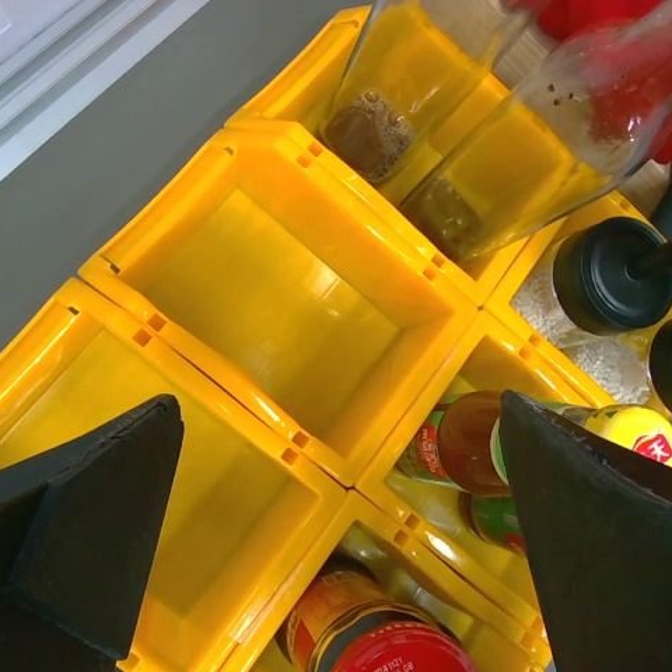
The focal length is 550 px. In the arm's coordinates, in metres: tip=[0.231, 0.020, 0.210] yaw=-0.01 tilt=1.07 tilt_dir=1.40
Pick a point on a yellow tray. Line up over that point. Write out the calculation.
Yellow tray: at (251, 504)
Spot straight below the gripper: (269, 418)
Error right in the image ≈ 0.002 m
Error up in the image ≈ -0.049 m
Image right, in the arm's axes = (cos(yaw), sin(yaw)) = (cos(-0.01), sin(-0.01)) = (1.000, -0.010)
Image up, in the arm's axes = (-sin(yaw), cos(yaw)) = (0.010, 1.000)
Move = error right × image right + error up × image up = 0.002 × (1.000, -0.010) + (-0.049) × (0.010, 1.000) = (0.002, -0.049) m
New position = tip + move = (0.231, 0.020) + (0.002, -0.049) = (0.233, -0.029) m
Distance to move = √(0.002² + (-0.049)²) = 0.049 m
Lined up before moving (within 0.02 m)? 0.049 ≥ 0.02, so no
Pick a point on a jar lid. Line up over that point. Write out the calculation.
Jar lid: at (615, 272)
Spot straight below the gripper: (269, 418)
Error right in the image ≈ 0.172 m
Error up in the image ≈ 0.076 m
Image right, in the arm's axes = (cos(yaw), sin(yaw)) = (cos(-0.01), sin(-0.01)) = (1.000, -0.010)
Image up, in the arm's axes = (-sin(yaw), cos(yaw)) = (0.010, 1.000)
Move = error right × image right + error up × image up = 0.172 × (1.000, -0.010) + 0.076 × (0.010, 1.000) = (0.173, 0.074) m
New position = tip + move = (0.231, 0.020) + (0.173, 0.074) = (0.404, 0.094) m
Distance to move = √(0.173² + 0.074²) = 0.188 m
Lined up before moving (within 0.02 m)? 0.188 ≥ 0.02, so no
